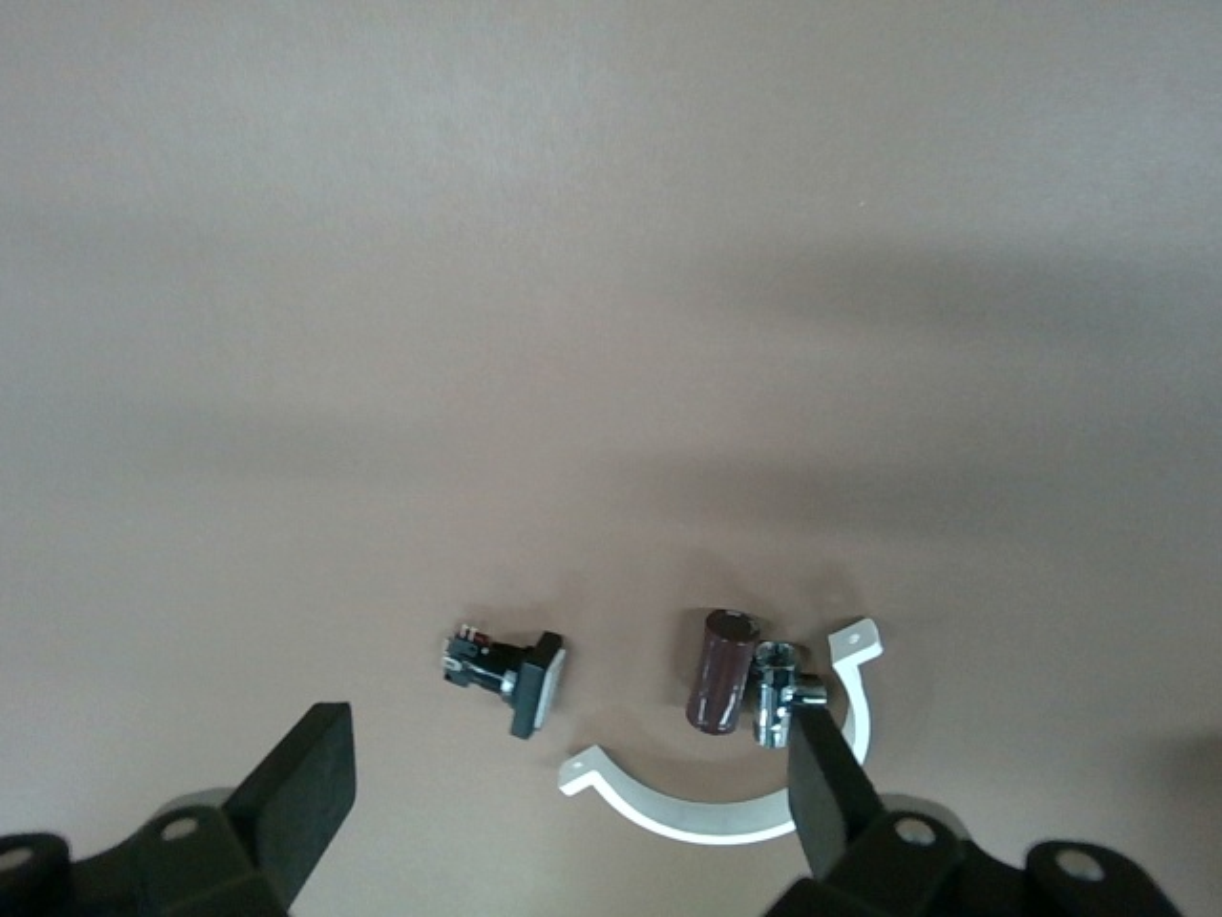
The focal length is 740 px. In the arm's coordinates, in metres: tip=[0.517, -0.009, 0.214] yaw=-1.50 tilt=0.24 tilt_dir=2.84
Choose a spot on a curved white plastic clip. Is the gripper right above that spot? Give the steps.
Curved white plastic clip: pixel (680, 820)
Where the gripper would land: (634, 456)
Error right in the picture ~ 0.024 m
Error up in the picture ~ -0.219 m
Picture right, in the arm's axes = (cos(yaw), sin(yaw)) = (cos(-1.50), sin(-1.50)) = (0.071, -0.997)
Picture up, in the arm's axes = (-sin(yaw), cos(yaw)) = (0.997, 0.071)
Move = error right * picture right + error up * picture up = 0.024 * (0.071, -0.997) + (-0.219) * (0.997, 0.071) = (-0.217, -0.039) m
New position = tip + move = (0.517, -0.009) + (-0.217, -0.039) = (0.300, -0.048) m
Length of the move = sqrt((-0.217)**2 + (-0.039)**2) = 0.220 m
Lined up (within 0.02 m)? 0.220 >= 0.02, so no
